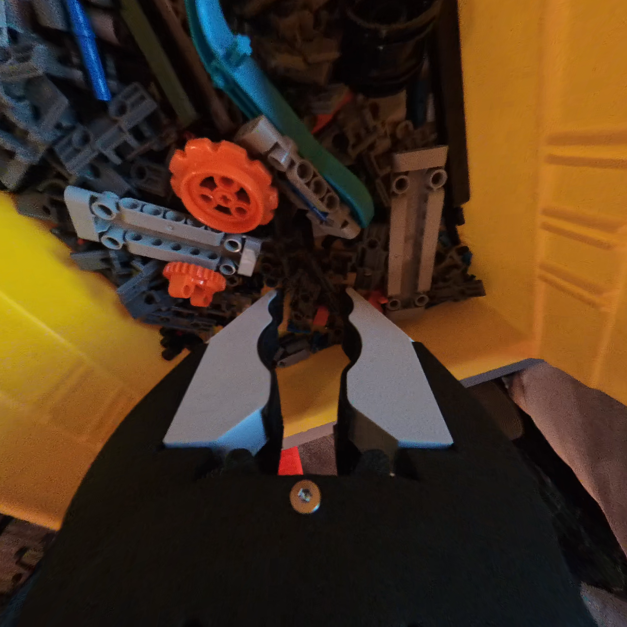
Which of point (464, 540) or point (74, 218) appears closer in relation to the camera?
point (464, 540)

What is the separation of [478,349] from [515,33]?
0.400ft

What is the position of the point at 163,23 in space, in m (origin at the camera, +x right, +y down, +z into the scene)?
(-0.047, -0.090, 0.082)

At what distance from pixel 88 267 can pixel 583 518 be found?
0.768 metres

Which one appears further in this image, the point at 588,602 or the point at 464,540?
the point at 588,602

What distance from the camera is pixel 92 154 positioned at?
0.091m

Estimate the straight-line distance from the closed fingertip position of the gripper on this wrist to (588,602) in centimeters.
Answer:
35.3

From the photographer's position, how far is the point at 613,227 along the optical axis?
2.96 inches

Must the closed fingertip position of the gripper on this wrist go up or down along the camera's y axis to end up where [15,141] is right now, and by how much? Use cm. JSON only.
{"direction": "up", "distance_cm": 4.2}

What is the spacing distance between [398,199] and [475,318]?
8.4cm

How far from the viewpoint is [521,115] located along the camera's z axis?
0.085 meters

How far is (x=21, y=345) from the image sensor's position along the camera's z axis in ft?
0.331

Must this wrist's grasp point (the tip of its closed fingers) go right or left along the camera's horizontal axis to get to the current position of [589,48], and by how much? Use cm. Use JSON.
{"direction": "right", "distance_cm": 6.6}

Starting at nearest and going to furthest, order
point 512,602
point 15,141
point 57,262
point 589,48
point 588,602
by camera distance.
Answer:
point 512,602 → point 589,48 → point 15,141 → point 57,262 → point 588,602

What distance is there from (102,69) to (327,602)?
0.486ft

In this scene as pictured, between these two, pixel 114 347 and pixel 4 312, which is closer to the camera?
pixel 4 312

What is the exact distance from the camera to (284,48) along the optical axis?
7.9cm

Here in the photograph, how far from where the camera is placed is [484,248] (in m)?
0.134

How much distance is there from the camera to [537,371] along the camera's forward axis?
0.346 meters

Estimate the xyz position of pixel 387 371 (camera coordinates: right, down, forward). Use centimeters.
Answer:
(2.3, 1.8, 8.2)

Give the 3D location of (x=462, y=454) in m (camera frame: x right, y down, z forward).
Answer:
(0.034, 0.032, 0.061)

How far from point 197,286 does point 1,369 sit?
2.85 inches

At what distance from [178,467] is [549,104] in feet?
0.449

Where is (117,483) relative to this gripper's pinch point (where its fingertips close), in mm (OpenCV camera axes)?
(-41, 50, -97)

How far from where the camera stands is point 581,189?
0.079 meters

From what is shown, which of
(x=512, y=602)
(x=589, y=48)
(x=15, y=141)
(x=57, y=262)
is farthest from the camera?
(x=57, y=262)

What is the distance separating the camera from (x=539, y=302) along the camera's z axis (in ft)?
0.380
